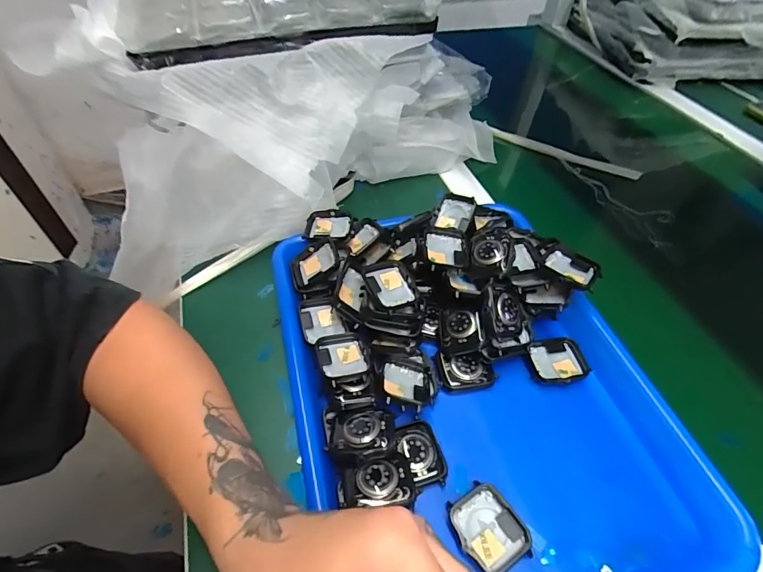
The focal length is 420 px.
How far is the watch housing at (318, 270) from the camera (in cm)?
36.5
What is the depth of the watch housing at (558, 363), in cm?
33.4
